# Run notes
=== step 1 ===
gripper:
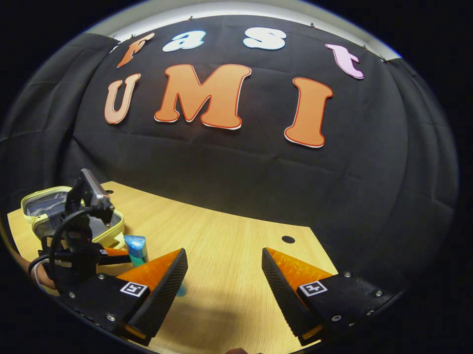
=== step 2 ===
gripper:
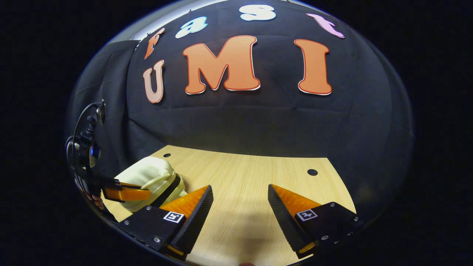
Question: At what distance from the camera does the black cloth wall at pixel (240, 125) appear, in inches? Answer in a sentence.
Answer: The black cloth wall at pixel (240, 125) lies at roughly 21.9 in from the camera.

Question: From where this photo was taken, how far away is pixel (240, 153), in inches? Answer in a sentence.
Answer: From where the picture was taken, pixel (240, 153) is about 25.7 in away.

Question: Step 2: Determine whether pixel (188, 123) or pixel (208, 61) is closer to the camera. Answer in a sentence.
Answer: In the depth comparison of pixel (188, 123) and pixel (208, 61), the closer one is pixel (208, 61).

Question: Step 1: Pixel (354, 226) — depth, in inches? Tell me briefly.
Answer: The scene depth at pixel (354, 226) is 22.6 in.

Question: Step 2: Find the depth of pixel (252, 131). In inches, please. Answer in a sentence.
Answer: From where the picture was taken, pixel (252, 131) is about 22.0 in away.

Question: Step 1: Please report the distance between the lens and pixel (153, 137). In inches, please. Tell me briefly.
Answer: The z-distance from the camera to pixel (153, 137) is 23.1 in.

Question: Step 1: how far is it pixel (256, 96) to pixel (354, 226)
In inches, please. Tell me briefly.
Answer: The distance of pixel (256, 96) from pixel (354, 226) is about 30.8 in.

